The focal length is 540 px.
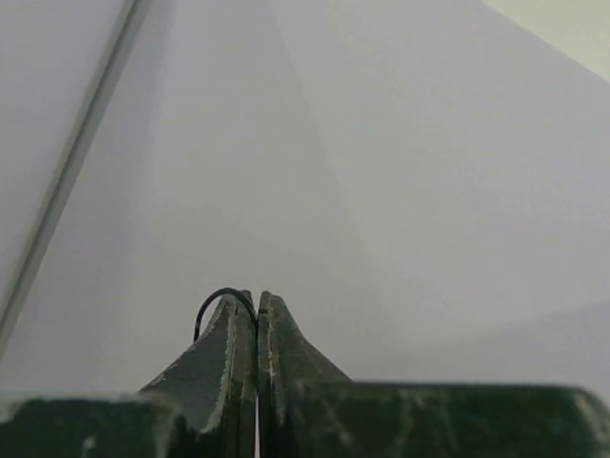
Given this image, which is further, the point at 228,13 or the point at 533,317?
the point at 533,317

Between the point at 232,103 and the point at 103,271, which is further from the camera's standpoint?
the point at 103,271

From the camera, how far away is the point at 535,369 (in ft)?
3.341

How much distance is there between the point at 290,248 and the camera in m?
0.879

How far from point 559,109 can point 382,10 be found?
0.318 m

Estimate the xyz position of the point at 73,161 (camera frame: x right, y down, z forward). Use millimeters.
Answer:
(-341, -99, 772)

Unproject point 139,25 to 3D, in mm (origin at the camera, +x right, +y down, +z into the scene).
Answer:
(-230, -283, 736)

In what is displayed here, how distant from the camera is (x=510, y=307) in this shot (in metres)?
0.967

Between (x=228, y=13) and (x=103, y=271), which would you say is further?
(x=103, y=271)

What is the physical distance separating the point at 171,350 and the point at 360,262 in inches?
14.07

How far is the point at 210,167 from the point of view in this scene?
0.820 meters

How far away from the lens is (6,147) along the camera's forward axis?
1.749 feet

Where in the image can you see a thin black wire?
(227, 290)

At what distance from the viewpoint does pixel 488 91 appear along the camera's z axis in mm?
830

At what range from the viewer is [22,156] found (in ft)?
1.963

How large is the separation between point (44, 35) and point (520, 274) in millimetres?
805

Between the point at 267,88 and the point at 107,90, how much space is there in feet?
0.751

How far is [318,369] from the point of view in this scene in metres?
0.089
